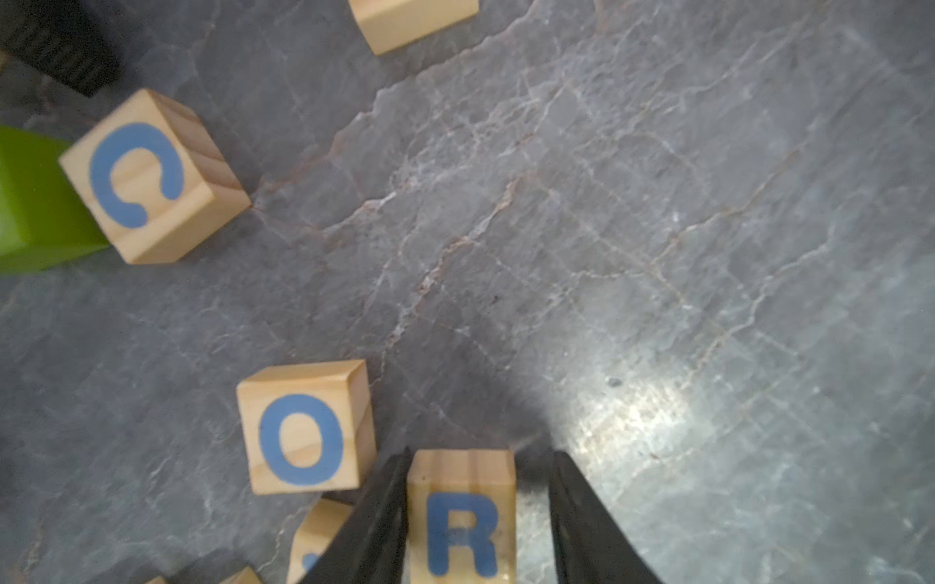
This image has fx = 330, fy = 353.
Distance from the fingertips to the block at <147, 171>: 11.3 cm.
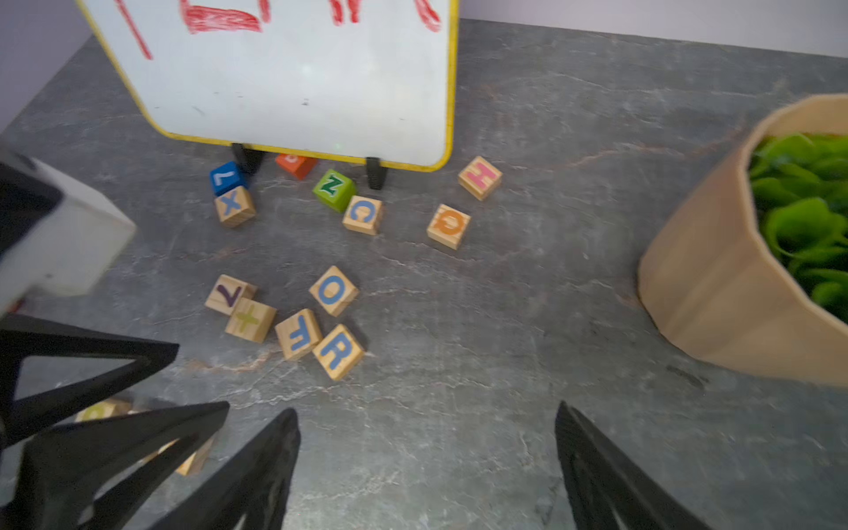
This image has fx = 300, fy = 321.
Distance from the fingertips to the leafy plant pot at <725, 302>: 17.4 cm.
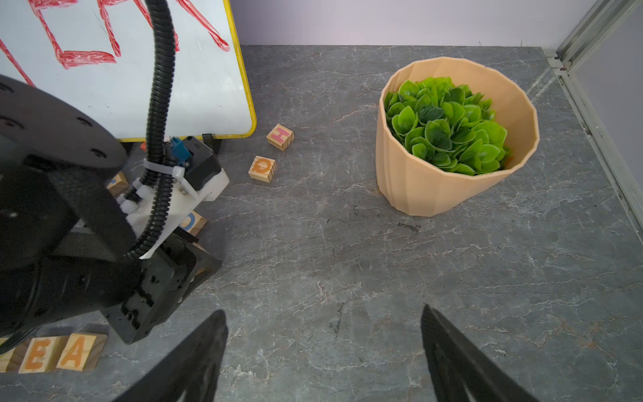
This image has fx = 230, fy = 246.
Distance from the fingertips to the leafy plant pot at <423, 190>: 16.0 cm.
